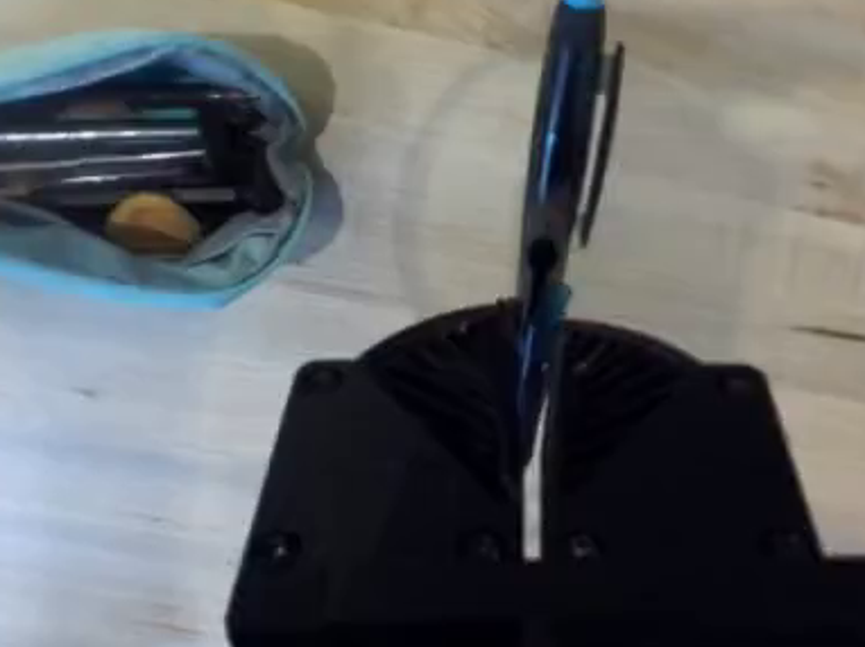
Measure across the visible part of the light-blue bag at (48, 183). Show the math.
Real span ~ 9.3 cm
Edge pixels: (39, 283), (63, 40)
Span in pixels = sqrt((63 - 39)**2 + (283 - 40)**2) = 244 px
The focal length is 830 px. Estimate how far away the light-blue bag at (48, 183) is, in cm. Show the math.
Distance = focal length * real span / span in pixels = 830 * 9.3 / 244 = 31.6 cm
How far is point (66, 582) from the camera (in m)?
0.45
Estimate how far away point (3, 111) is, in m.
0.36
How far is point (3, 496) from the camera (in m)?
0.43
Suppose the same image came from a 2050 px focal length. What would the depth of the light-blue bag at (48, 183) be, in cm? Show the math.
Distance = focal length * real span / span in pixels = 2050 * 9.3 / 244 = 78.1 cm
